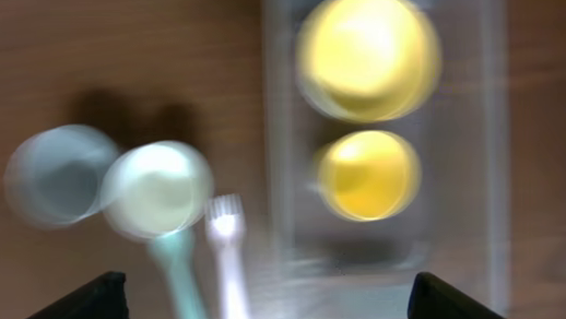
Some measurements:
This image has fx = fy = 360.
### Give the range difference of the surface at (434, 222) relative to the surface at (346, 185). Measure in centimeters. No need to be exact. Just the number.
7

### Give the range difference of the surface at (352, 237) relative to the surface at (80, 318). Measure in centimeters. No need to be exact. Just the number.
32

### How far is the surface at (62, 3) from where the picture was taken, in centimeters? No need to be exact. Just the number.
36

### Depth estimate for the surface at (438, 170), please. Measure in centimeters. No need to be exact. Just the number.
40

### please estimate depth for the surface at (222, 21)
Measure in centimeters. No need to be exact. Just the number.
38

### What's the spatial distance between the surface at (438, 170) and the surface at (352, 237), in centimeters? No need to be exact. Just the number.
12

